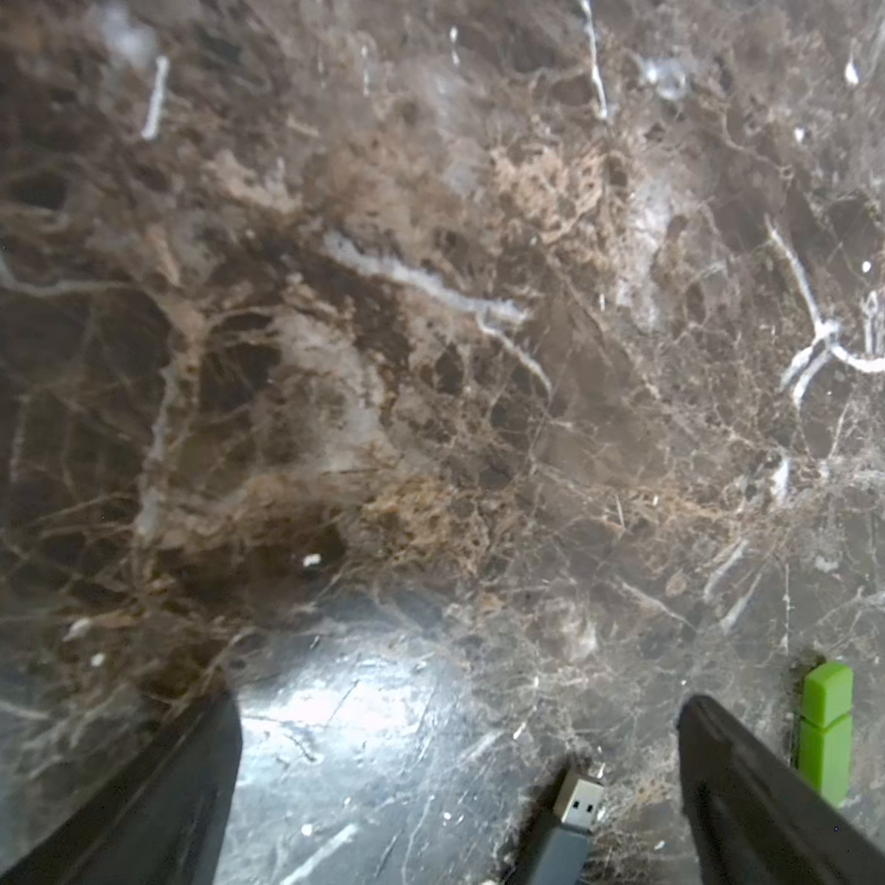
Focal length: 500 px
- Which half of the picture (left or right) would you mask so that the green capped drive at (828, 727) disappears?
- Right
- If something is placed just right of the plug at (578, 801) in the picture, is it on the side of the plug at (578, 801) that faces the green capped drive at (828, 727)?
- Yes
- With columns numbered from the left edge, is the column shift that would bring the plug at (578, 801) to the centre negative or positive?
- Negative
